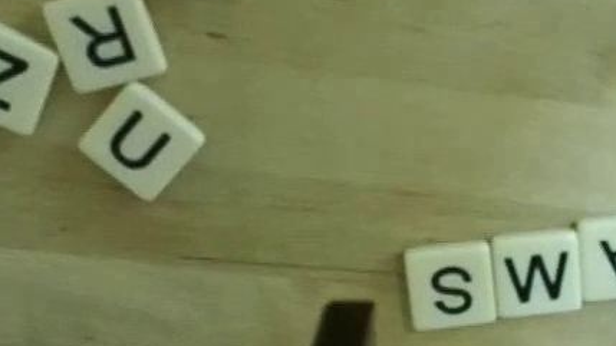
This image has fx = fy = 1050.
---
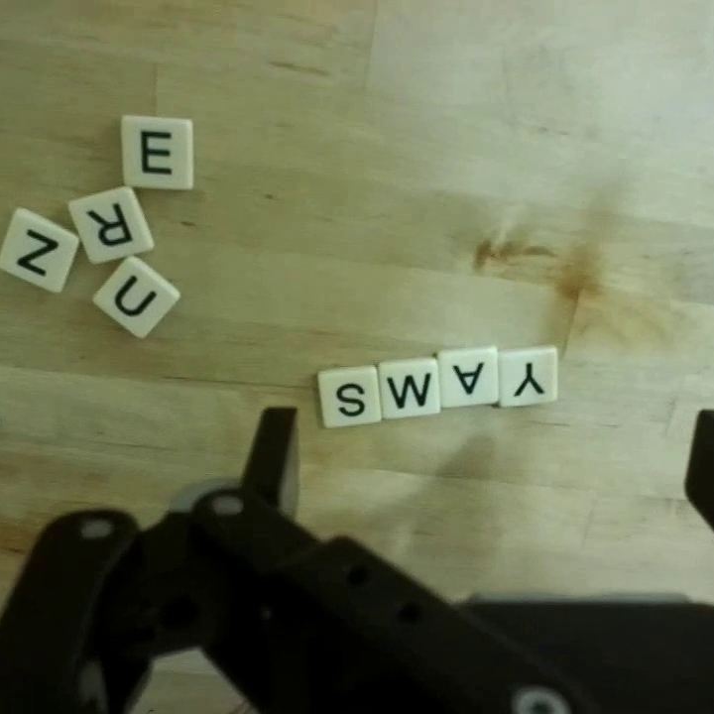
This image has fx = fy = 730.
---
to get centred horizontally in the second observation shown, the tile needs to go right.
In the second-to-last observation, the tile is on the left.
